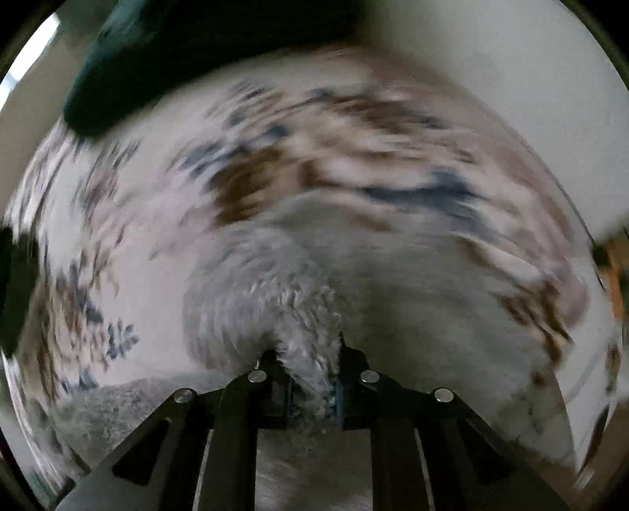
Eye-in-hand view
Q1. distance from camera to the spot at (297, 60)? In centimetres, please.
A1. 25.4 centimetres

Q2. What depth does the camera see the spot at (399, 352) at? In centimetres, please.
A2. 13.2 centimetres

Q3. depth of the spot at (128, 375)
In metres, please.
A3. 0.133 metres

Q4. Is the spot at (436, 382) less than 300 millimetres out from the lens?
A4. yes

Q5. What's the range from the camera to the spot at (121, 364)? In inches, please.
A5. 5.2 inches

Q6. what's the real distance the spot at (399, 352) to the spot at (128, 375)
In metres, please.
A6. 0.196 metres

